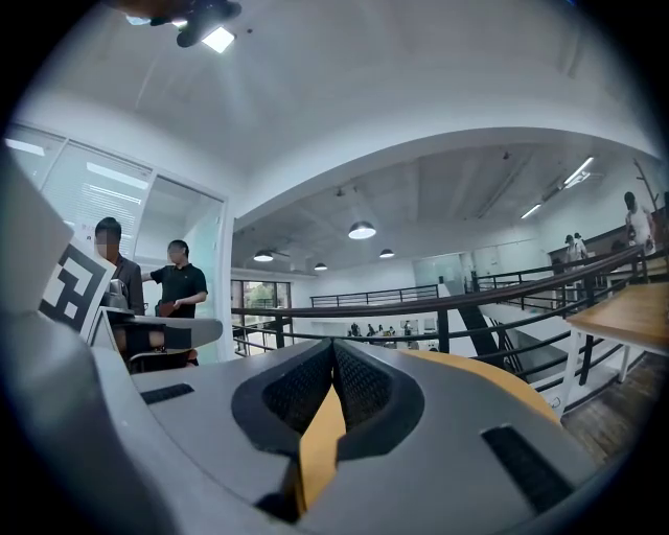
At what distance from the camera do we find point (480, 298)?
71.8 centimetres

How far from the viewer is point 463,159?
2.430m

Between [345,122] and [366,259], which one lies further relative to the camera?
[366,259]

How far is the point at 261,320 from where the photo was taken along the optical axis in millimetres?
5738

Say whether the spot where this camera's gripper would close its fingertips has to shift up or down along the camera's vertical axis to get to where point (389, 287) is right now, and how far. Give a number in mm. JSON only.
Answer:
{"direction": "down", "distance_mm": 868}

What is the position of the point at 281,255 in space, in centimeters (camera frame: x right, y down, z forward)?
(-164.9, -27.7, 474.7)

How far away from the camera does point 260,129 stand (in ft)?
5.659

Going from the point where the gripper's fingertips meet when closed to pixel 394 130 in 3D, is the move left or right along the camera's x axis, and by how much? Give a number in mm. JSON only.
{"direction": "right", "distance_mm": 501}

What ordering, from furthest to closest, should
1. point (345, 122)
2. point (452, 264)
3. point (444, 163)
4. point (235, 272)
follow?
point (452, 264) → point (235, 272) → point (444, 163) → point (345, 122)

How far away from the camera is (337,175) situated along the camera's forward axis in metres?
1.306

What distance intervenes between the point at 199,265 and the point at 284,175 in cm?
139.5

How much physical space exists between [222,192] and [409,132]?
2140 millimetres

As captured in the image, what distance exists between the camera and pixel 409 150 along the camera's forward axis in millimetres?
1035

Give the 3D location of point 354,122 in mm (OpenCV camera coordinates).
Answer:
(196, -1392, 1236)

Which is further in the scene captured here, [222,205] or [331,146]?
[222,205]

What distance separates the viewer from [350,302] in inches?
256.73

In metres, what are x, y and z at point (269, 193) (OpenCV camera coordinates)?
(-0.728, -0.783, 1.592)

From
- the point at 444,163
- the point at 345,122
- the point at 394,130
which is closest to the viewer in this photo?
the point at 394,130

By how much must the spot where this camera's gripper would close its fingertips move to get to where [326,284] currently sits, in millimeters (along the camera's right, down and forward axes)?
(-364, 864, 6935)

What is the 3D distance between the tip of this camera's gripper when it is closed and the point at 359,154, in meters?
1.423

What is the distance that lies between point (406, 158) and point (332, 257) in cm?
563.4

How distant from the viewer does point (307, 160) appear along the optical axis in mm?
1415

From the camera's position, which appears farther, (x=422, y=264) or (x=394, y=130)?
(x=422, y=264)

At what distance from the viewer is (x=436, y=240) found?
5.215m

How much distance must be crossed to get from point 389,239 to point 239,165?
527.9cm

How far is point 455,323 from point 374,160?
4066 mm

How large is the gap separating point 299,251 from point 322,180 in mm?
4030
